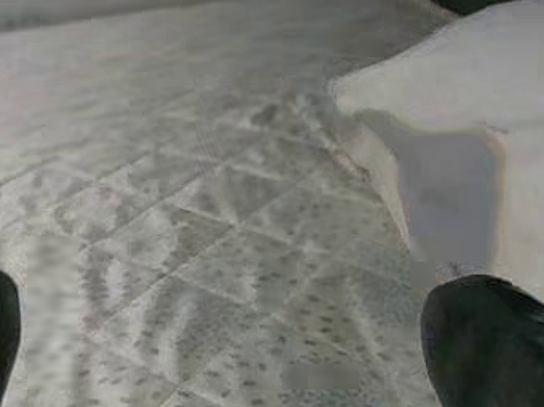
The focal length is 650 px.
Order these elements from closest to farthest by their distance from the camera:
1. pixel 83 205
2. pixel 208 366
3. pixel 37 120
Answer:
pixel 208 366
pixel 83 205
pixel 37 120

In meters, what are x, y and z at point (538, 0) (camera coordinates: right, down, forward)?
(0.220, -0.168, 0.596)

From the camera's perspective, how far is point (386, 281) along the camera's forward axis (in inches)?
20.39

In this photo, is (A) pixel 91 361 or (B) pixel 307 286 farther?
(B) pixel 307 286

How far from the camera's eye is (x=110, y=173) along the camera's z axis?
2.302ft

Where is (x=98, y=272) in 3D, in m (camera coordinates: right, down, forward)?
(-0.150, 0.059, 0.542)

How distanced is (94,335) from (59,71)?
25.67 inches

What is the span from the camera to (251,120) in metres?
0.793

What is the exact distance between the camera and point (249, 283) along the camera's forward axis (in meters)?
0.521

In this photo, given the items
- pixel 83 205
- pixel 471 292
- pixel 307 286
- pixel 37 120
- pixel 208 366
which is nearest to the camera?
pixel 471 292

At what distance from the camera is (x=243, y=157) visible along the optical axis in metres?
0.712

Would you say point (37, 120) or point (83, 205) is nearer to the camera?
point (83, 205)

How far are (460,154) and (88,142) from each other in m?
0.463

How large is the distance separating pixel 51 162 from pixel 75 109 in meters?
0.153

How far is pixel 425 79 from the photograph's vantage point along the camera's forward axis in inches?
22.03

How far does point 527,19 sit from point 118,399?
1.395 ft

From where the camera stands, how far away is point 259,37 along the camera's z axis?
106.6 cm

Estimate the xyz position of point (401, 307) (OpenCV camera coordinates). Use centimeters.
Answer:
(9.4, 7.7, 49.1)

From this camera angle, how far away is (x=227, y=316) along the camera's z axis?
0.486m

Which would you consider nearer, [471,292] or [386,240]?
[471,292]

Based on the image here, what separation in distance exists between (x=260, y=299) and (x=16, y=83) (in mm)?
662

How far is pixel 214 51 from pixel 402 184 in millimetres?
567

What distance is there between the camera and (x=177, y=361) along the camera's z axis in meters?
0.446
